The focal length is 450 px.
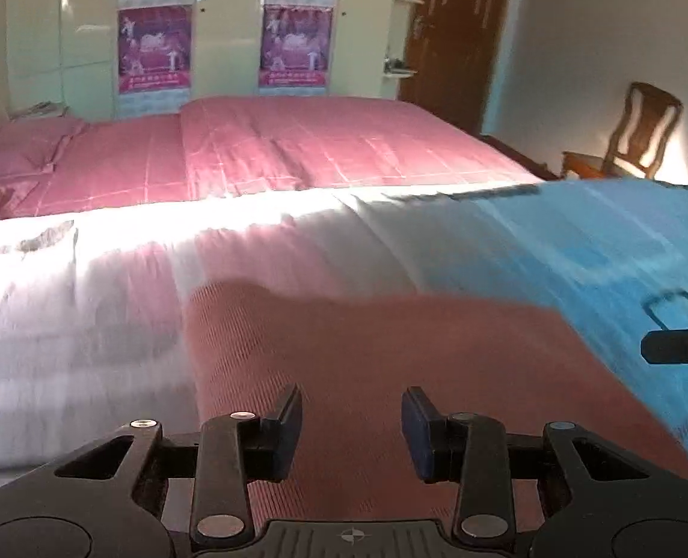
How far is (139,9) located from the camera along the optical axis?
1.69 metres

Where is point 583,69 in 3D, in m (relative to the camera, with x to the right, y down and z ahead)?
(1.569, -1.401, 2.463)

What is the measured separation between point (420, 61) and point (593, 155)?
1325 mm

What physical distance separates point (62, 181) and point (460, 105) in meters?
2.89

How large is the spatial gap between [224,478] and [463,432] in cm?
5.4

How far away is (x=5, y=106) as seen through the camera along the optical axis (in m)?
1.55

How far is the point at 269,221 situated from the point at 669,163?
2608 mm

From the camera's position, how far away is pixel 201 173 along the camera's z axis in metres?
1.04

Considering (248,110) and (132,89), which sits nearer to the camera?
(248,110)

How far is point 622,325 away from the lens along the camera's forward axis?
33.0 centimetres

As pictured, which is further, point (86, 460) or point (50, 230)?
point (50, 230)

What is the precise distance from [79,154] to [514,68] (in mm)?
3062

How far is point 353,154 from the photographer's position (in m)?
1.19

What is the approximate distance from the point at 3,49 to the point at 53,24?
0.880 feet

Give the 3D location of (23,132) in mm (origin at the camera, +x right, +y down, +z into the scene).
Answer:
(-1166, -543, 1281)

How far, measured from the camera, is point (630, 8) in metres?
1.99

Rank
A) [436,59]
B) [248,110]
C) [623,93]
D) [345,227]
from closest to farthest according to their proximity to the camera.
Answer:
[345,227]
[248,110]
[623,93]
[436,59]

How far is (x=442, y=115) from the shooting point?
314.2 centimetres

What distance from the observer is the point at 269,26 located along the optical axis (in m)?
2.00

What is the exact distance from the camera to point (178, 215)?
37.5cm

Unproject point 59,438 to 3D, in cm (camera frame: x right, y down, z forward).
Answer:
(-14.0, 7.7, 18.1)

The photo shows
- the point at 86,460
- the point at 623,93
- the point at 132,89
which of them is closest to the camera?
the point at 86,460

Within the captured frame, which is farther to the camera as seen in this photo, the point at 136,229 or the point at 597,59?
the point at 597,59
